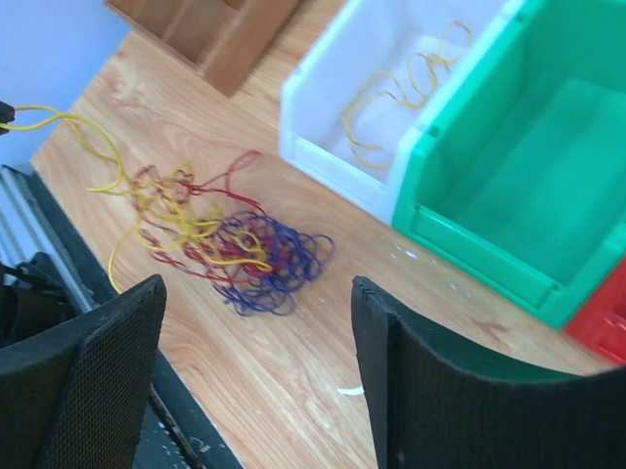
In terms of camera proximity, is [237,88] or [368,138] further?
[237,88]

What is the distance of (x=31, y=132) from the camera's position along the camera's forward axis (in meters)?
0.598

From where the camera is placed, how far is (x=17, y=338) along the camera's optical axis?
37.2cm

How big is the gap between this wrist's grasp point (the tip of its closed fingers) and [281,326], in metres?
0.210

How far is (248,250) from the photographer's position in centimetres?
35.8

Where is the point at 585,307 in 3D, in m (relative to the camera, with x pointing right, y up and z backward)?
(0.145, -0.039, -0.237)

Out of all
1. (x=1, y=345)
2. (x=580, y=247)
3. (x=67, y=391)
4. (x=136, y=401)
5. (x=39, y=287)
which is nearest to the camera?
(x=67, y=391)

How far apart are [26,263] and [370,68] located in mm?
431

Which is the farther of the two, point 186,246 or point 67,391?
point 186,246

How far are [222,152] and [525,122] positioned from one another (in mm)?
276

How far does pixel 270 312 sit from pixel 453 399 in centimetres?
29.9

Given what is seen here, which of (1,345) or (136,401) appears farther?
(1,345)

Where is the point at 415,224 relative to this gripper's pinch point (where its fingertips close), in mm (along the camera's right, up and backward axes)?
(88, 26, -147)

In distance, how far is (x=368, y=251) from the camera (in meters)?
0.343

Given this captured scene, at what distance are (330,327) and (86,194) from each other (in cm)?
36.2

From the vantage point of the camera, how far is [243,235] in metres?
0.381

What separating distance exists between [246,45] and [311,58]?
0.454ft

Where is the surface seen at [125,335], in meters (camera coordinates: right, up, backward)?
(-0.048, -0.026, -0.103)

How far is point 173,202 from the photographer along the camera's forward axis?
438 mm

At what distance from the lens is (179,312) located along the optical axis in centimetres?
39.3

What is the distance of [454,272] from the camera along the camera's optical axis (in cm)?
31.4

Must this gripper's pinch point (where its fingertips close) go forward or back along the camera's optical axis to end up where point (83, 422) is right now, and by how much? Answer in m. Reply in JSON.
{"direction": "back", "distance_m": 0.068}

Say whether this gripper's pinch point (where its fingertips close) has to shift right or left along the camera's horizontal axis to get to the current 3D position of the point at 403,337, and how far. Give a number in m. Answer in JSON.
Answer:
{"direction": "right", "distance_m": 0.039}

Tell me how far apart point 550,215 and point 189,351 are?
309 millimetres

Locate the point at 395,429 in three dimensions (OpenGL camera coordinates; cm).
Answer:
(1.8, -4.4, -9.6)

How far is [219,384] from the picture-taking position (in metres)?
0.354

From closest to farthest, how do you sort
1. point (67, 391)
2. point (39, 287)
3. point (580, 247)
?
point (67, 391)
point (580, 247)
point (39, 287)
